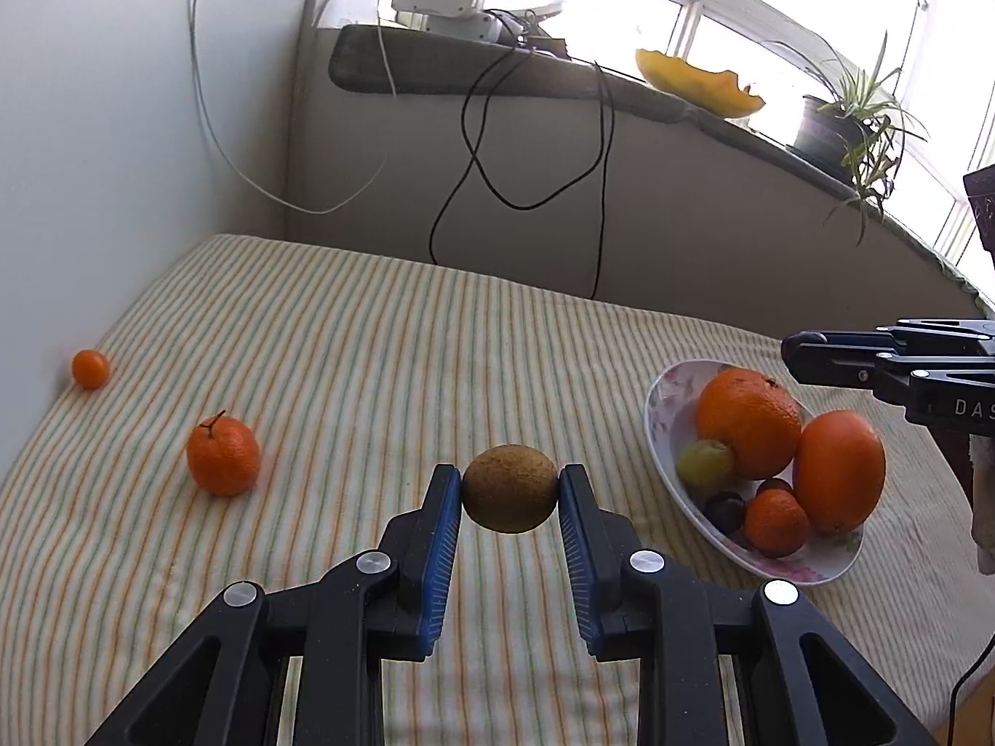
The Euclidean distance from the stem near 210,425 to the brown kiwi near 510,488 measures 14.6 centimeters.
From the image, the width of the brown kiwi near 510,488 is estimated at 2.4 centimeters.
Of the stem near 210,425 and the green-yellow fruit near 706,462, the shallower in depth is the stem.
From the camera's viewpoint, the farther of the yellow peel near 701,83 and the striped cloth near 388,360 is the yellow peel.
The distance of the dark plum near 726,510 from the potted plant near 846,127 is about 57.6 centimeters.
